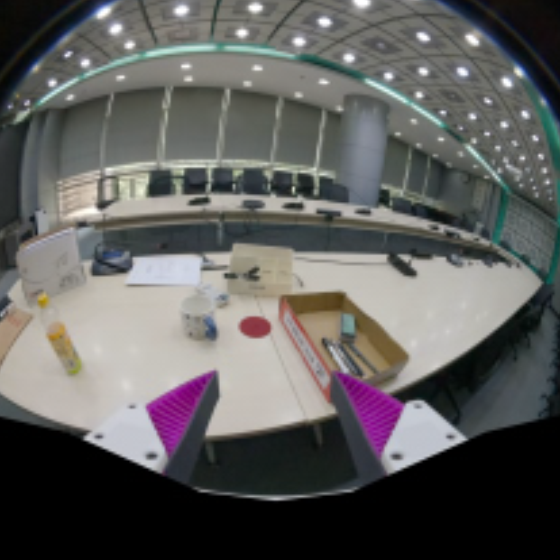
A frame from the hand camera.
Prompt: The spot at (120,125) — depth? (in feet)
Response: About 10.7 ft.

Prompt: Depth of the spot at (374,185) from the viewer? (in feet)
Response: About 14.0 ft.

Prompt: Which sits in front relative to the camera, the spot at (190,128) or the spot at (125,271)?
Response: The spot at (125,271).

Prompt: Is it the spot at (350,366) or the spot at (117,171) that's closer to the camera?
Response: The spot at (350,366).

